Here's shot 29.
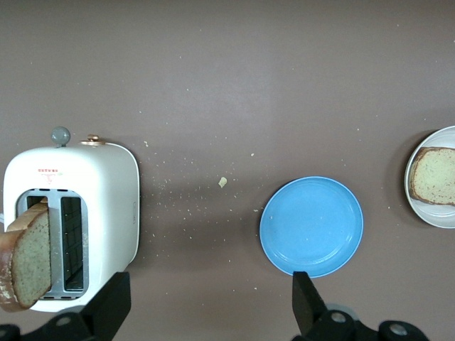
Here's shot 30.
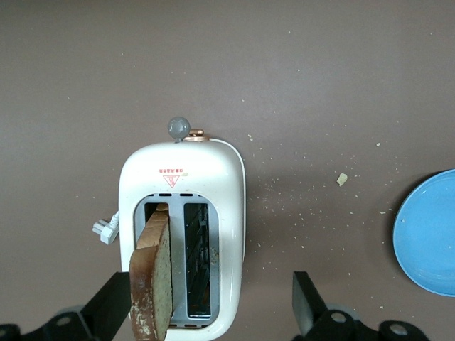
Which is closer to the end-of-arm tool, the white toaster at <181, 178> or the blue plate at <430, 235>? Should be the white toaster.
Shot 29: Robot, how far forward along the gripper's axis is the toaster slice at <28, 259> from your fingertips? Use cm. About 14.6 centimeters along the axis.
